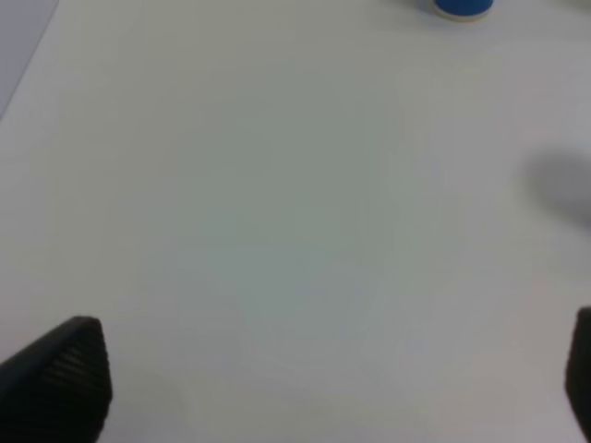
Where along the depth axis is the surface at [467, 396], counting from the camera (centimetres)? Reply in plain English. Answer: The z-distance from the camera to the surface at [467, 396] is 34.5 cm.
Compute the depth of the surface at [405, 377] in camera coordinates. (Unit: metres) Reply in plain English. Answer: Along the camera's viewing axis, the surface at [405, 377] is 0.350 m out.
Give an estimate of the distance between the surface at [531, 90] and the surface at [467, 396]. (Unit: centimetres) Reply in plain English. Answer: In the real scene, the surface at [531, 90] and the surface at [467, 396] are separated by 27.4 cm, point to point.
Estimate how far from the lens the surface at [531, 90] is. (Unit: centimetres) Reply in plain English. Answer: The range from the camera to the surface at [531, 90] is 48.2 cm.
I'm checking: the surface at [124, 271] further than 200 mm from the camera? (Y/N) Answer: Y
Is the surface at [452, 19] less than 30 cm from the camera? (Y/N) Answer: N
